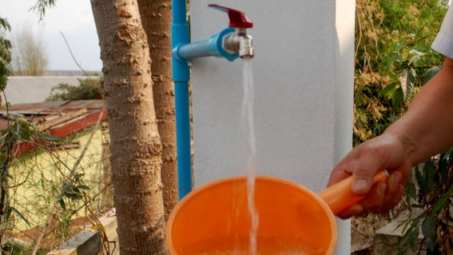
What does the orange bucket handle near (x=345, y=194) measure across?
32mm.
